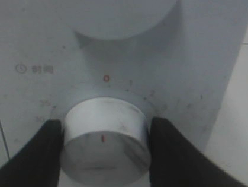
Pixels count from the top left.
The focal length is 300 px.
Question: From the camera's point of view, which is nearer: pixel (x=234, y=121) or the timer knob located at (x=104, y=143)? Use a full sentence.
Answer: In this photo, of pixel (x=234, y=121) and the timer knob located at (x=104, y=143), the one closer to the camera is the timer knob located at (x=104, y=143).

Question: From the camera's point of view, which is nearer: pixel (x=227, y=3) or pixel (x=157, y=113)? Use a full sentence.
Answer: In this photo, of pixel (x=227, y=3) and pixel (x=157, y=113), the one closer to the camera is pixel (x=227, y=3).

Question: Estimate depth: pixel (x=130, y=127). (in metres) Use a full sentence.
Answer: The image puts pixel (x=130, y=127) at a depth of 0.112 m.

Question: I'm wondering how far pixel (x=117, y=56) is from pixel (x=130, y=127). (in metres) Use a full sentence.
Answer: Taking depth into account, pixel (x=130, y=127) and pixel (x=117, y=56) are 0.027 m apart.

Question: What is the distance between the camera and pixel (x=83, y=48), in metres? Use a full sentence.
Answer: Pixel (x=83, y=48) is at a depth of 0.103 m.

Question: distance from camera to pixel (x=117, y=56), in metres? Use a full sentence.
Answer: The camera is separated from pixel (x=117, y=56) by 0.106 m.

